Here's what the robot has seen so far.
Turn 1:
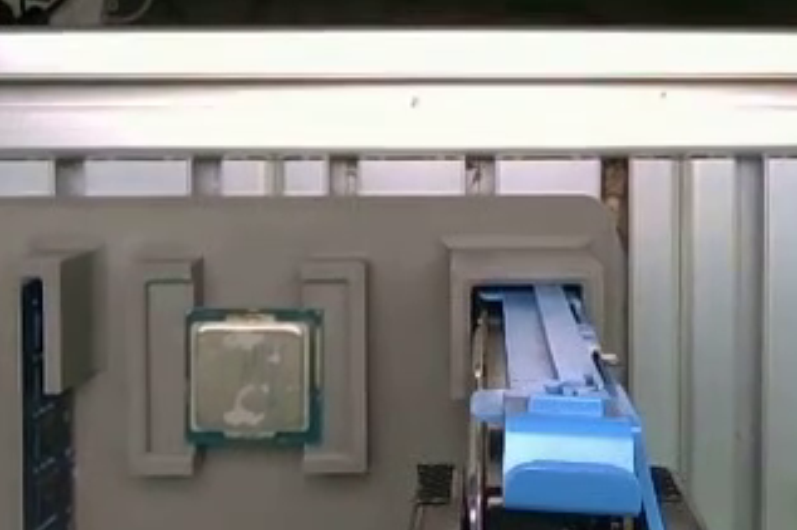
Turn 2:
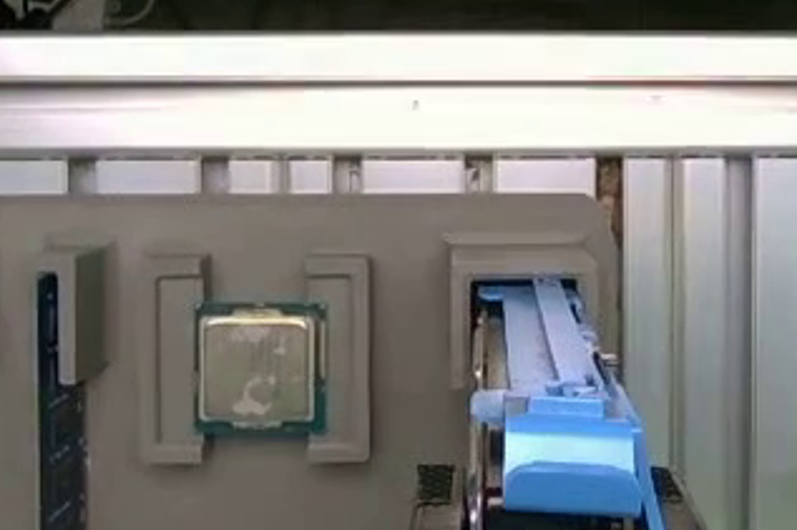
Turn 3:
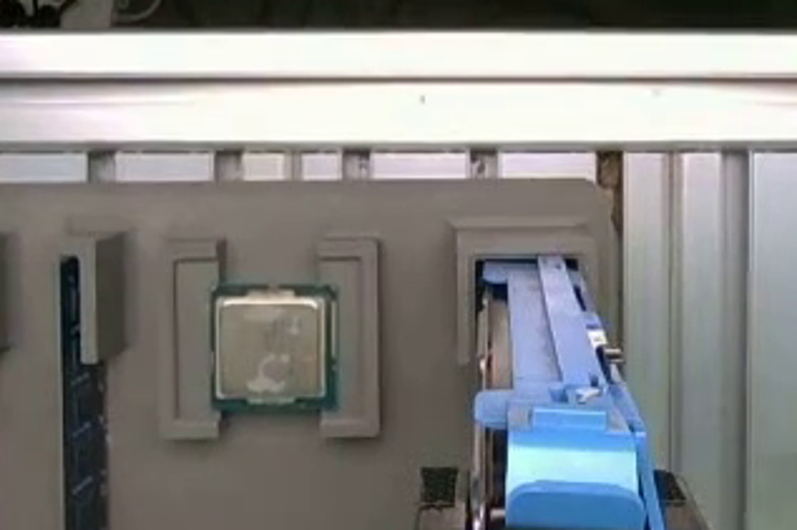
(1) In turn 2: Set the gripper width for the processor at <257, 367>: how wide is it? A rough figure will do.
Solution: 0.04 m
